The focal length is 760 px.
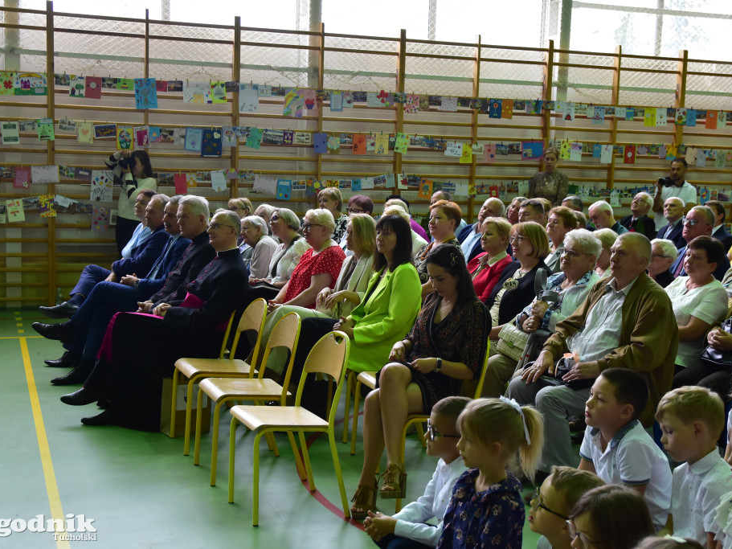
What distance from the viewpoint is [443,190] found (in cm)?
928

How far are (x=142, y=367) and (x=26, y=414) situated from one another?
2.75 ft

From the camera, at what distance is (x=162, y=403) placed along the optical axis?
173 inches

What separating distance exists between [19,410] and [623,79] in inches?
339

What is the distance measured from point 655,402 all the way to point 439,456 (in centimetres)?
149

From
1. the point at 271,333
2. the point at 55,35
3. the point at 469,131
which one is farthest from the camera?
the point at 469,131

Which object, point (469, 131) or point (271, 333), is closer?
point (271, 333)

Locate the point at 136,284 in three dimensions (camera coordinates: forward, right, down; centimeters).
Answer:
(537, -163, 7)

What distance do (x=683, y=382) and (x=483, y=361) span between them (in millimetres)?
1245

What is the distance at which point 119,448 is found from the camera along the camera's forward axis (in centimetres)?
409

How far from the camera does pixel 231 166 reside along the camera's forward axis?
28.4 ft

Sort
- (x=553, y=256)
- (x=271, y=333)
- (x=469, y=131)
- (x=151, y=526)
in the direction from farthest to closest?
(x=469, y=131) > (x=553, y=256) > (x=271, y=333) > (x=151, y=526)

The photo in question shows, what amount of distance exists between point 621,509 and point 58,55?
25.8 feet

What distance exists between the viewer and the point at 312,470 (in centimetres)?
379

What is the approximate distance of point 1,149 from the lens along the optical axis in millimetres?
7904

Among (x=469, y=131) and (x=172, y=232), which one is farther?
(x=469, y=131)

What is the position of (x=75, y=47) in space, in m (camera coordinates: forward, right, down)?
(8.09, -3.09, -2.42)

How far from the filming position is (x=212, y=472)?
3618mm

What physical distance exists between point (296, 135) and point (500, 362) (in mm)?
5391

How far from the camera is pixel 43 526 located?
310cm

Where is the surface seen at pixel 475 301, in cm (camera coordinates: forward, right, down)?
(340, 49, 12)

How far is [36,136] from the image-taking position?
796 cm

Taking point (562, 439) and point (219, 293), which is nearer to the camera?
point (562, 439)
